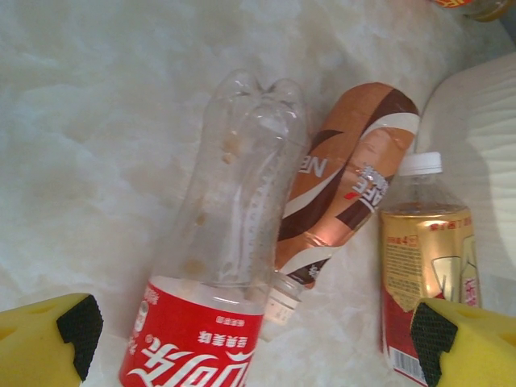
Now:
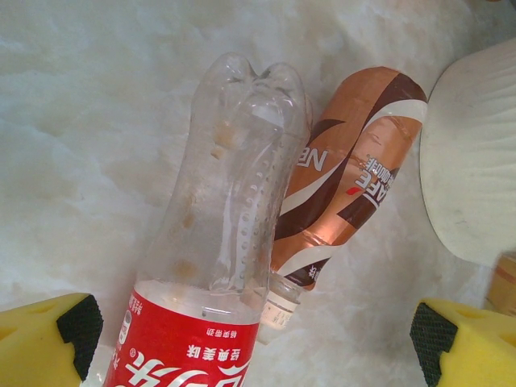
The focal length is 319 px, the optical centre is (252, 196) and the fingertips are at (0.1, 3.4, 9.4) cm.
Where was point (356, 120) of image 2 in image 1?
[353, 130]
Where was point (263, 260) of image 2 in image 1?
[268, 256]
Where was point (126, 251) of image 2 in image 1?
[141, 249]
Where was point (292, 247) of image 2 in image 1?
[294, 247]
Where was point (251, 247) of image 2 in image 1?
[257, 244]
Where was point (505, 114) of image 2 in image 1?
[493, 127]
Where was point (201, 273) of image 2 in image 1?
[211, 267]
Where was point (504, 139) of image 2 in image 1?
[492, 150]
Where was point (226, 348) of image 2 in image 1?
[234, 335]
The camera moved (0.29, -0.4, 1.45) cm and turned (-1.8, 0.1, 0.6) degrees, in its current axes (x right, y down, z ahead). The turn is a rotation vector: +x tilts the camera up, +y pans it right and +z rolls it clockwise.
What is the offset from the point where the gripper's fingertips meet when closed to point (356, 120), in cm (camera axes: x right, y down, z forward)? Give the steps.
Match in image 1: (353, 130)
Lens distortion: small
Without the rotation = (353, 130) rotated by (1.8, -0.1, -0.6) degrees = (352, 118)
Disparity in x = 352 - 356 = -4 px, too small to triangulate
Depth by eye ≈ 17.9 cm
Right of the camera = (x - centre x) * depth / focal length = (356 - 252) * 17.9 / 319 = 5.8 cm
Down from the camera = (y - centre y) * depth / focal length = (120 - 196) * 17.9 / 319 = -4.3 cm
Offset = (right, down, depth) - fingertips = (5.8, -4.3, 17.9) - (0.1, 3.4, 9.4) = (5.7, -7.7, 8.5) cm
Between the fingers? no
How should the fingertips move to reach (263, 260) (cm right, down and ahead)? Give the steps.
Match in image 1: (268, 256)
Lens distortion: small
Without the rotation = (268, 256) rotated by (1.8, -0.1, -0.6) degrees = (268, 246)
Disparity in y = 246 - 260 = -14 px
Pixels from centre = 246 - 196 = 50 px
Depth = (focal length * move down - pixels from centre * move ahead) / disparity = (319 * (-0.4) - 50 * 1.45) / (-14) = (-127.6 - 72.5) / (-14) = -200.1 / (-14) = 14.3 cm
Right of the camera = (x - centre x) * depth / focal length = (263 - 252) * 14.3 / 319 = 0.5 cm
Down from the camera = (y - centre y) * depth / focal length = (260 - 196) * 14.3 / 319 = 2.9 cm
Offset = (right, down, depth) - fingertips = (0.5, 2.9, 14.3) - (0.1, 3.4, 9.4) = (0.4, -0.5, 4.9) cm
Between the fingers? no
